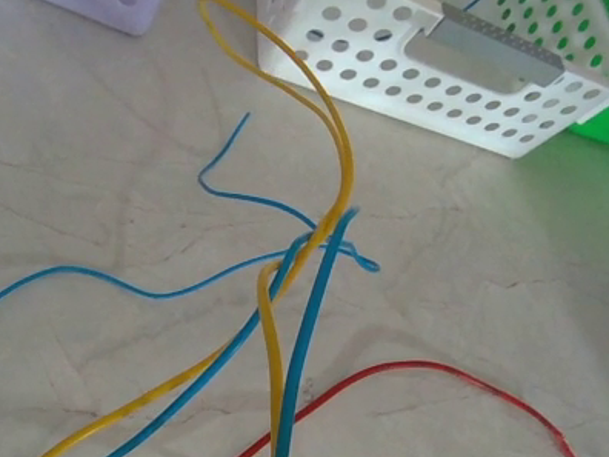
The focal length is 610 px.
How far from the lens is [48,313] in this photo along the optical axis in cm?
21.3

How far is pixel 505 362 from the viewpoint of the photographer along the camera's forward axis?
0.318m

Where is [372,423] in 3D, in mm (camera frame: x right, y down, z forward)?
(30, 85, 259)

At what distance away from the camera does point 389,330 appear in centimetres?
28.9

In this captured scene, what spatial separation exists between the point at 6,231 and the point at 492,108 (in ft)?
0.880

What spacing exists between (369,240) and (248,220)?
68mm

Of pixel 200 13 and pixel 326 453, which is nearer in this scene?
pixel 326 453

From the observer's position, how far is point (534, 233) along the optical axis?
0.386 m

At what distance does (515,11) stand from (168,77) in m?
0.277

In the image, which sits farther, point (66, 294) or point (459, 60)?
point (459, 60)

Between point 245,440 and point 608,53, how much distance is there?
0.309m

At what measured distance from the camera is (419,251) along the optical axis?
0.326 m

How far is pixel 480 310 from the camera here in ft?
1.075

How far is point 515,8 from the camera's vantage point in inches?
17.72

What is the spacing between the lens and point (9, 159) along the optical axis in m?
0.235

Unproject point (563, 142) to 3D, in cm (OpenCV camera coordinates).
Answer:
(19.0, -6.3, 45.7)

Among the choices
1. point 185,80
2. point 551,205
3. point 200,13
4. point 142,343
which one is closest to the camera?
point 142,343
